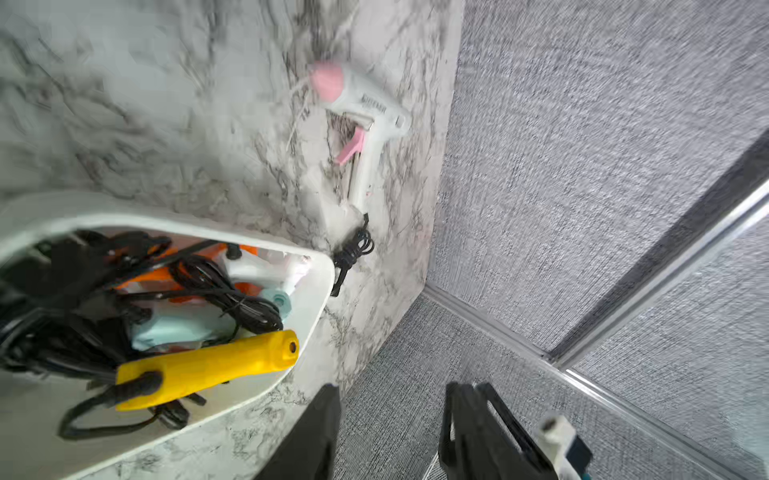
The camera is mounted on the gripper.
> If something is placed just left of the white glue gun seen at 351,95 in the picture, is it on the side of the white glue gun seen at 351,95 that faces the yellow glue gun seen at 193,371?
yes
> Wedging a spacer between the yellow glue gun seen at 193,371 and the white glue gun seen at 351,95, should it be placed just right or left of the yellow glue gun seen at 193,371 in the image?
right
